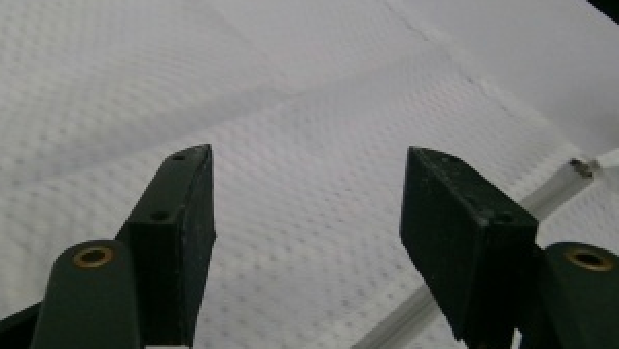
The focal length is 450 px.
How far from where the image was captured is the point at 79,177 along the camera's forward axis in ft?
0.544

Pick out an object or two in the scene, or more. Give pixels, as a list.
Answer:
- mesh (138, 60)

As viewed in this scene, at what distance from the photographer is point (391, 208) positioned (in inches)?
8.42

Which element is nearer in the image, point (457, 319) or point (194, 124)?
point (457, 319)

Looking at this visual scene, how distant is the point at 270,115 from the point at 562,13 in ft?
1.094

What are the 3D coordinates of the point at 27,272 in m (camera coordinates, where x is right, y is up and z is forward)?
(-0.095, -0.033, 0.142)

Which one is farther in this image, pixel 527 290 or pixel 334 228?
pixel 334 228

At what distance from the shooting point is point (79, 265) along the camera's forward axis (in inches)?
2.58

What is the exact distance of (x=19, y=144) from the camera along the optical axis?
164mm

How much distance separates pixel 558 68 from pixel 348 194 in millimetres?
240

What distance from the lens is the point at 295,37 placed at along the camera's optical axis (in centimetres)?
26.1

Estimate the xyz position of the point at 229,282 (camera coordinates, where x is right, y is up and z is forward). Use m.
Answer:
(-0.030, -0.040, 0.165)

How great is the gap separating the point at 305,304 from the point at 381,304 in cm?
3.2

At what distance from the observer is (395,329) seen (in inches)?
6.98

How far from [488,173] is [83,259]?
0.227 m

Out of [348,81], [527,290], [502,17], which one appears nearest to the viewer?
[527,290]

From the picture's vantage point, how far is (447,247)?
8.8cm

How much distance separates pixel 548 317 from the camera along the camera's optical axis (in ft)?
0.230
